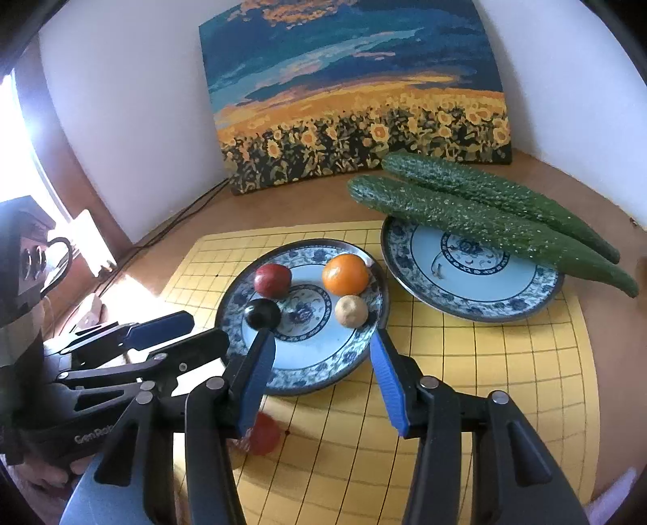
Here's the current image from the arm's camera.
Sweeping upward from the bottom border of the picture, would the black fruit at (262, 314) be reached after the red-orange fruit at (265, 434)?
Yes.
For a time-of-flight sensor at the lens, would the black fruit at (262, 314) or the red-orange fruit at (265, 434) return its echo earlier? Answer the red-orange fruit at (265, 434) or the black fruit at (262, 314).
The red-orange fruit.
